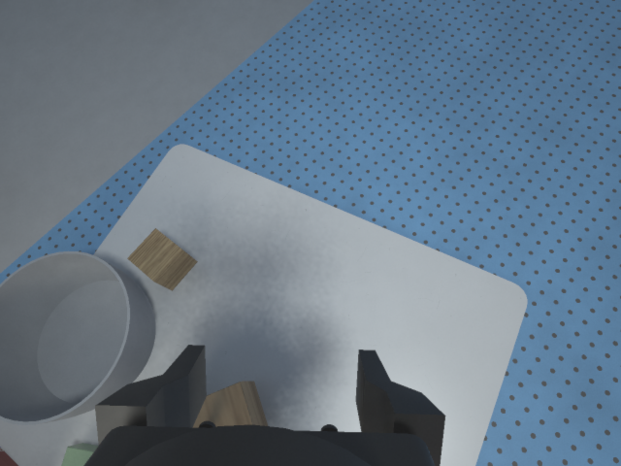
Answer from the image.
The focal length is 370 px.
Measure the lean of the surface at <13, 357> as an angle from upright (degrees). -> about 10 deg
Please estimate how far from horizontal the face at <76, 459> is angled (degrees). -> about 0 deg
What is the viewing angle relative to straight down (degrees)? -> about 22 deg
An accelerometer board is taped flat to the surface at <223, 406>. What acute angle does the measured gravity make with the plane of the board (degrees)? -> about 90 deg
